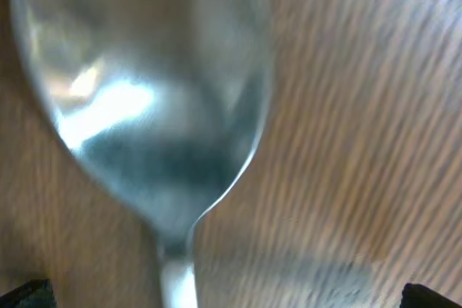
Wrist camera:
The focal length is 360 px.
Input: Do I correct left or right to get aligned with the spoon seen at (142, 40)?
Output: From what I can see, left.
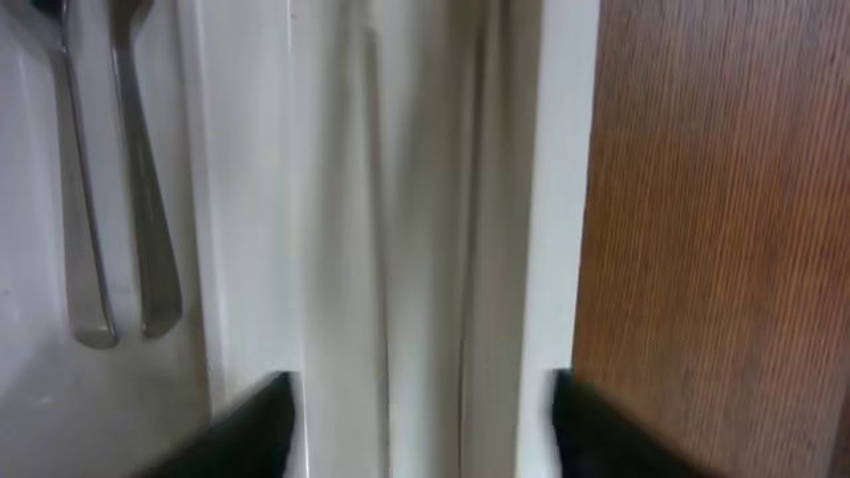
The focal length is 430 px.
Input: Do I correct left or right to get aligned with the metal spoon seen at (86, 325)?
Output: From what I can see, left.
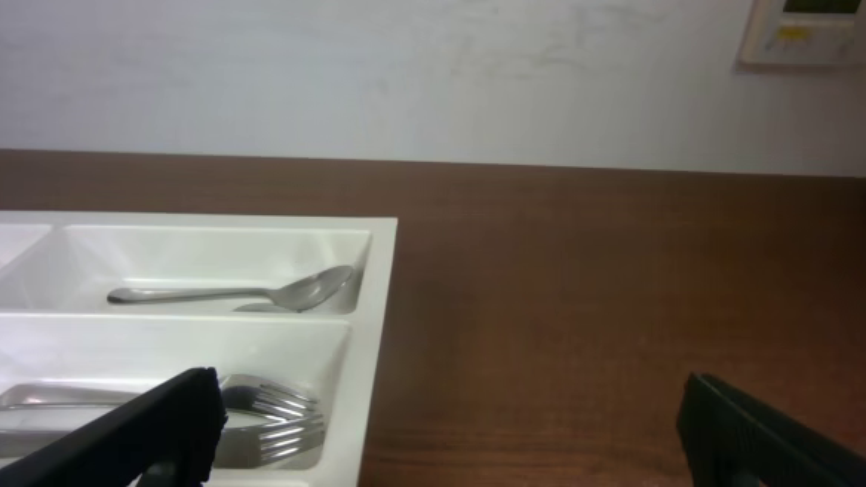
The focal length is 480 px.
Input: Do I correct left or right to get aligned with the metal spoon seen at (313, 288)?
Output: From what I can see, left.
